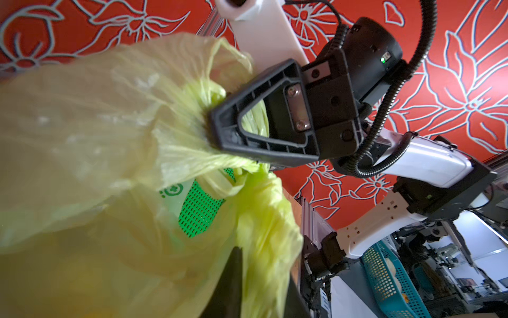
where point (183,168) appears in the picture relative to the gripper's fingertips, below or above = above
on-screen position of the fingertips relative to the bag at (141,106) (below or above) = below
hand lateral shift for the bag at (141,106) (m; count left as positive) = 0.038
